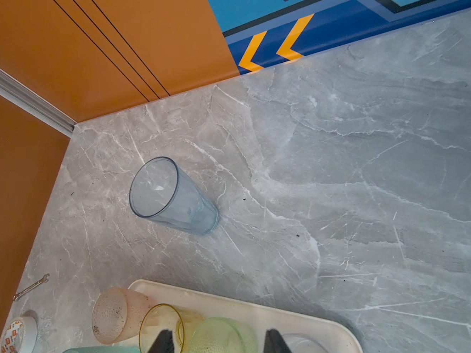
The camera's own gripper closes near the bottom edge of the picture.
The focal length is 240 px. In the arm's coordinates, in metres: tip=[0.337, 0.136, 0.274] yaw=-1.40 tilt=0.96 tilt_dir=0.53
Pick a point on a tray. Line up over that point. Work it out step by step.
Tray: at (262, 317)
Spot straight below the gripper: (308, 322)
Gap right in the picture: about -0.061 m
Gap up in the picture: about 0.006 m
Picture right, in the arm's axes = (cos(yaw), sin(yaw)) = (cos(-1.40), sin(-1.40)) = (0.170, -0.985)
Picture up, in the arm's axes = (-sin(yaw), cos(yaw)) = (0.985, 0.170)
Move = gap right * picture right + gap up * picture up = -0.061 * (0.170, -0.985) + 0.006 * (0.985, 0.170) = (-0.004, 0.061) m
Goal = tip + move = (0.337, 0.136) + (-0.004, 0.061) = (0.333, 0.197) m
Length of the move = sqrt((-0.004)^2 + 0.061^2) = 0.061 m
Already lined up (within 0.02 m)? 0.061 >= 0.02, so no
